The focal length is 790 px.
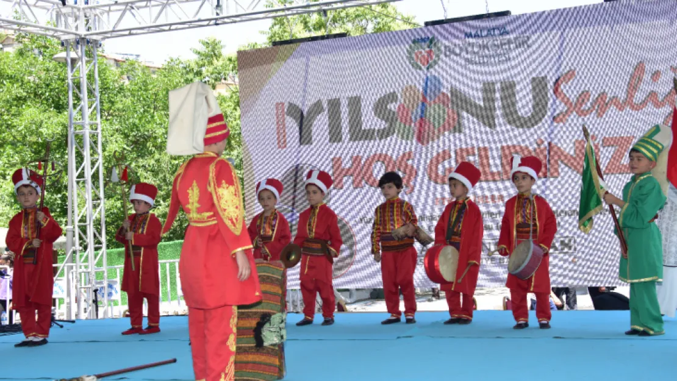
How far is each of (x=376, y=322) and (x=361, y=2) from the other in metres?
3.34

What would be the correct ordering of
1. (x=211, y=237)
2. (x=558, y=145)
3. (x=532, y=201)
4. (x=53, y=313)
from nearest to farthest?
(x=211, y=237) < (x=532, y=201) < (x=558, y=145) < (x=53, y=313)

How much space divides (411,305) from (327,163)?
95.6 inches

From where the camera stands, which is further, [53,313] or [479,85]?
[53,313]

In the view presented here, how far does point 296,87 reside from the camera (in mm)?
8750

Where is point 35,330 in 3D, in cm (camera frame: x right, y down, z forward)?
(-235, 108, 607)

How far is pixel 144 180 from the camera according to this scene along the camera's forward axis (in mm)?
19281

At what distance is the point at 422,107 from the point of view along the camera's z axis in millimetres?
8242

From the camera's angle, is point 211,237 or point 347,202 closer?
point 211,237

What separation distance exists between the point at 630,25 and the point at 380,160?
9.15 feet

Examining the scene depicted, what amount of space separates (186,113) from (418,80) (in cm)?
509

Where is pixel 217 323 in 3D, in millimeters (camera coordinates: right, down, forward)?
(-539, 592, 3500)

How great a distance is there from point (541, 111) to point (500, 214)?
111cm

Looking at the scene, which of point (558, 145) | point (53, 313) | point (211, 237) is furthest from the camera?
point (53, 313)

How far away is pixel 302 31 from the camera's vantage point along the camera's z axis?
18.9 metres

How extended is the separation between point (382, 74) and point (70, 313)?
188 inches

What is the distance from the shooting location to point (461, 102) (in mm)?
8117

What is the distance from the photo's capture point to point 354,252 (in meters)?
8.33

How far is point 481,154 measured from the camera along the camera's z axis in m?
8.02

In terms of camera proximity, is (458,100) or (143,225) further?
(458,100)

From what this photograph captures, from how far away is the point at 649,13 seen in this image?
743cm

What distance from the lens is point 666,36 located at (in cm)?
737

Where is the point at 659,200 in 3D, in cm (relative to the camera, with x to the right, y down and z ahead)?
(204, 7, 498)
